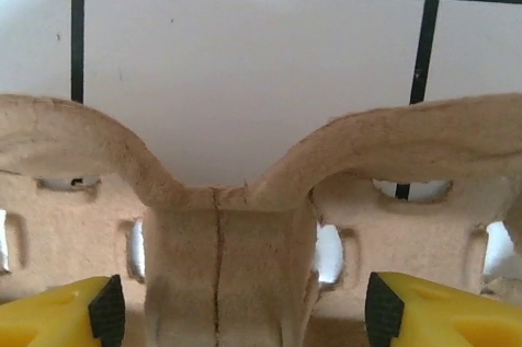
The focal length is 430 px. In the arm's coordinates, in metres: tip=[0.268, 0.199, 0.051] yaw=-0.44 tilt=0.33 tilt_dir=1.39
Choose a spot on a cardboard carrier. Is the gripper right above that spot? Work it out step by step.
Cardboard carrier: pixel (233, 314)
Going straight down, the gripper lands at: (244, 295)
Gap right in the image ~ -0.002 m
Gap up in the image ~ -0.004 m
Image right, in the arm's axes = (cos(yaw), sin(yaw)) = (cos(-0.44), sin(-0.44)) = (0.905, -0.426)
Image up, in the arm's axes = (-sin(yaw), cos(yaw)) = (0.426, 0.905)
Move = gap right * image right + gap up * image up = -0.002 * (0.905, -0.426) + (-0.004) * (0.426, 0.905) = (-0.004, -0.003) m
New position = tip + move = (0.268, 0.199) + (-0.004, -0.003) = (0.264, 0.196) m
Distance to move = sqrt((-0.004)**2 + (-0.003)**2) = 0.005 m
Lined up (within 0.02 m)? 0.005 < 0.02, so yes
